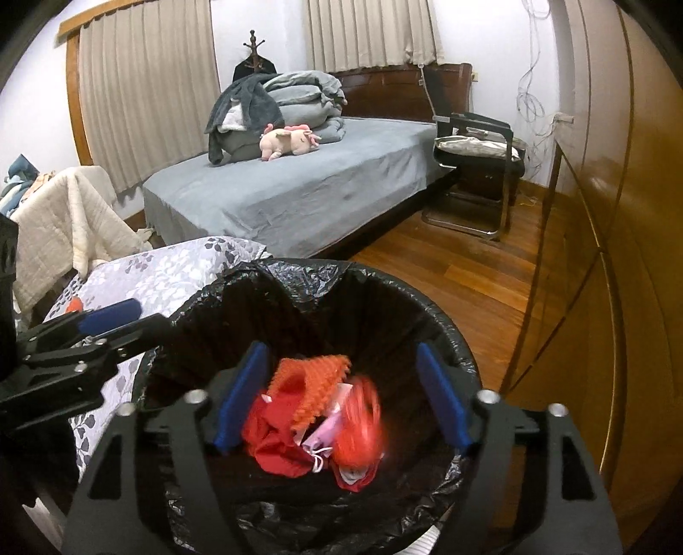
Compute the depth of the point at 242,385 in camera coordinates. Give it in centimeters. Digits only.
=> 9.8
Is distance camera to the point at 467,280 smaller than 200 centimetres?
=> yes
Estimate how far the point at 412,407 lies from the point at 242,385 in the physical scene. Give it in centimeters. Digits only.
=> 21.2
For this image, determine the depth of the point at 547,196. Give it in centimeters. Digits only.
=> 139.0
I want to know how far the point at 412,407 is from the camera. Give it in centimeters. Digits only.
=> 24.9
